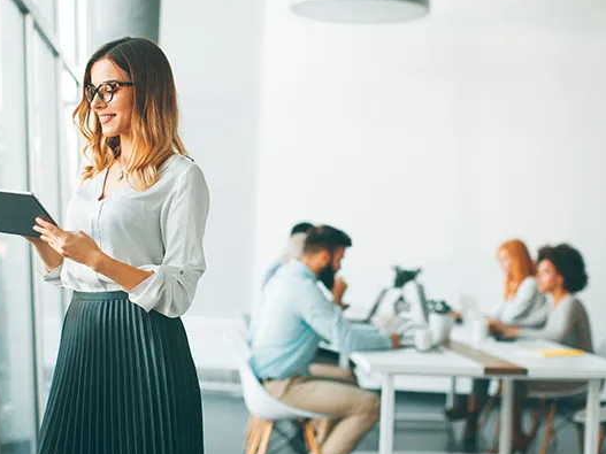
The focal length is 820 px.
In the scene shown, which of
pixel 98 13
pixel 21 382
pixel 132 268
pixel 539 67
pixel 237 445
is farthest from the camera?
pixel 539 67

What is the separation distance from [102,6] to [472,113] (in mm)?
3718

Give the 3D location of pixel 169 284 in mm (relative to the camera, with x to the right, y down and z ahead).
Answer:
(-318, 137, 1947)

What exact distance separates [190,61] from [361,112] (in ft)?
5.16

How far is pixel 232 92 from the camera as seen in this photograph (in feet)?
23.7

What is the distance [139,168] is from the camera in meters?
2.06

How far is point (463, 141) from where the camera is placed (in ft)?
23.7

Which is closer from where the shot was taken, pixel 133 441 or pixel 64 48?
pixel 133 441

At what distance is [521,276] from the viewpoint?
582cm

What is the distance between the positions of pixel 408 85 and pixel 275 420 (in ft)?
12.8

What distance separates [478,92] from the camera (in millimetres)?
7190

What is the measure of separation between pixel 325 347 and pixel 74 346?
3.75 m

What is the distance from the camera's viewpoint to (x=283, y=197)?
7306 millimetres

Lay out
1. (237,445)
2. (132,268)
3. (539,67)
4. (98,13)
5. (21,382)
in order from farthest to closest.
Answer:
(539,67)
(237,445)
(98,13)
(21,382)
(132,268)

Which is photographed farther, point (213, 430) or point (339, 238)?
point (213, 430)

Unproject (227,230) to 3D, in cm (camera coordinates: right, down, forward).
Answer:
(-68, 3, 732)

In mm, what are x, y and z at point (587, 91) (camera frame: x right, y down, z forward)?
(2437, -1166, 7151)

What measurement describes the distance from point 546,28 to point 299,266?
4.00 meters

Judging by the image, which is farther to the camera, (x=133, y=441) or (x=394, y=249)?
(x=394, y=249)

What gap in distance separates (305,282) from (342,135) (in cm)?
317

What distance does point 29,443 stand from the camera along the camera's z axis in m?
4.12

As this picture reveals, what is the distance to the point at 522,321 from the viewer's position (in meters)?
5.58

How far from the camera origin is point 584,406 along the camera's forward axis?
4.86m
